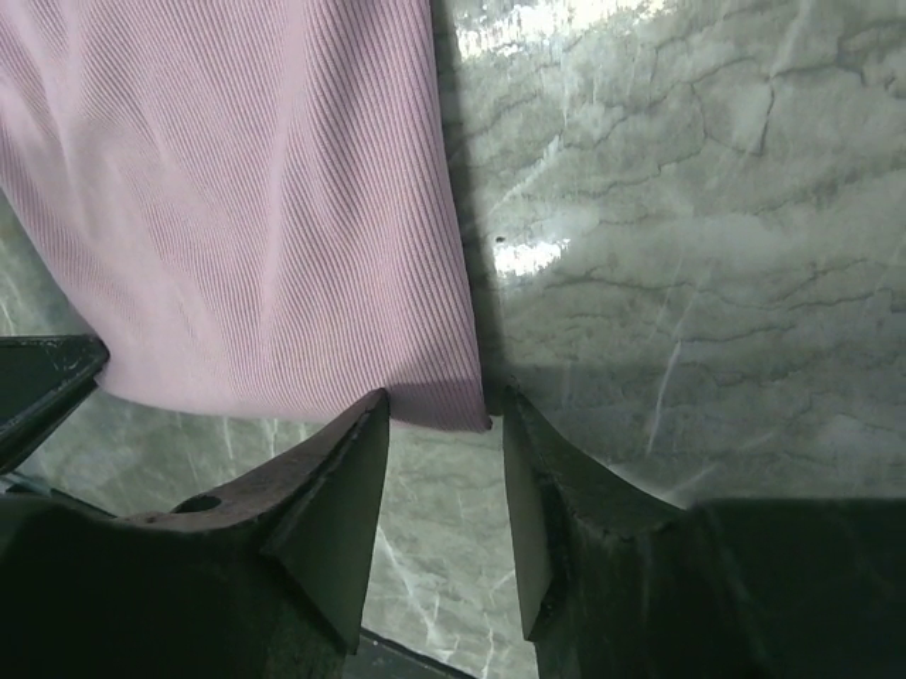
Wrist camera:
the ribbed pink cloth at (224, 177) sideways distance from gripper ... 0.06 m left.
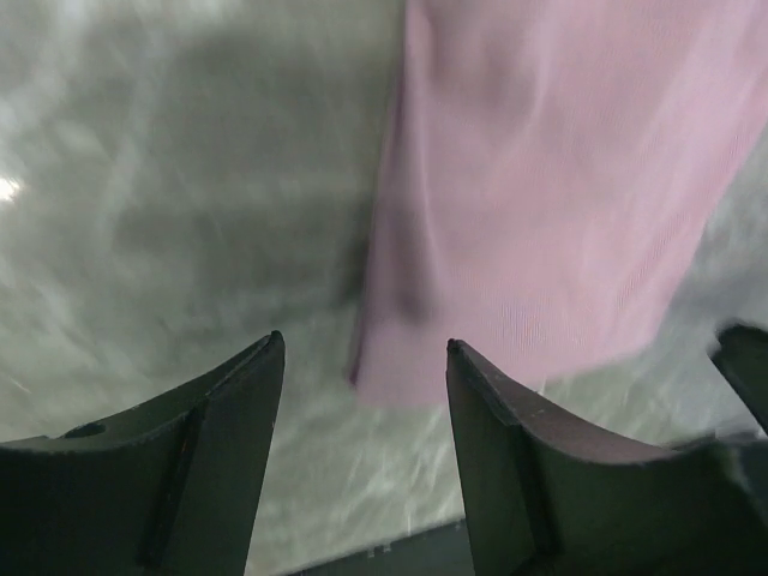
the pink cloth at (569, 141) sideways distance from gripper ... 0.08 m right.
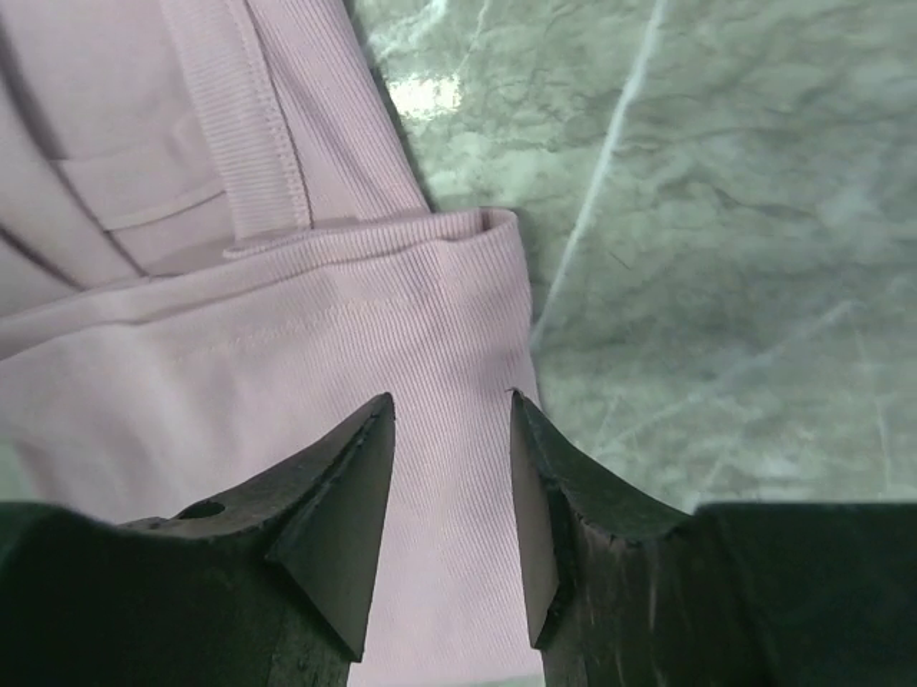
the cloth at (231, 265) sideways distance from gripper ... 0.07 m left.
